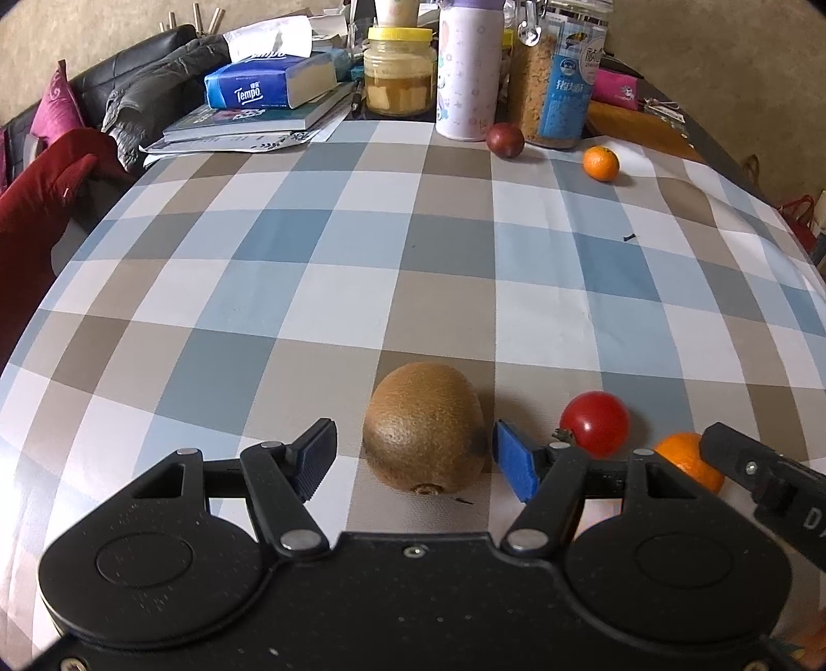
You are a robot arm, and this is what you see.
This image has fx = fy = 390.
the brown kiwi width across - 5cm
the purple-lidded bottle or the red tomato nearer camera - the red tomato
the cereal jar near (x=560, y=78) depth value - 29cm
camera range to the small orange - 31cm
